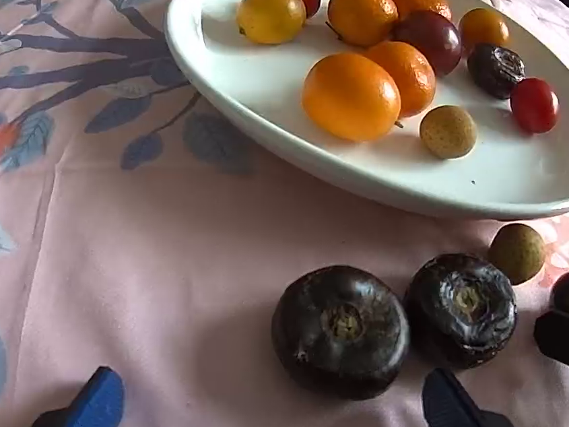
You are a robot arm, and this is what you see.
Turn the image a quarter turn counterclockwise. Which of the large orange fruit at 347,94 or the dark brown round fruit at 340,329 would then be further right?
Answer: The dark brown round fruit
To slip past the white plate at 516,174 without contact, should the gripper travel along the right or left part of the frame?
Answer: Left
